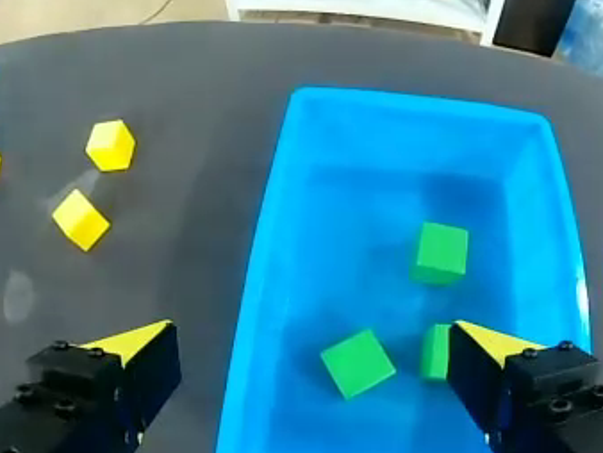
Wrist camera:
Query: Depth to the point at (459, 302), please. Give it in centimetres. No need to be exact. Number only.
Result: 22
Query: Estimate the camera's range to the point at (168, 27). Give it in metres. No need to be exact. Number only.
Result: 0.39
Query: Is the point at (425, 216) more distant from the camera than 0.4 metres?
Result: No.
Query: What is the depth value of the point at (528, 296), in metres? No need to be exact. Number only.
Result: 0.20
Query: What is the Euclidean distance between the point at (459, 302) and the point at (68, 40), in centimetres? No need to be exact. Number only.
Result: 57
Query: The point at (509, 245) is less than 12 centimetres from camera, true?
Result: No.
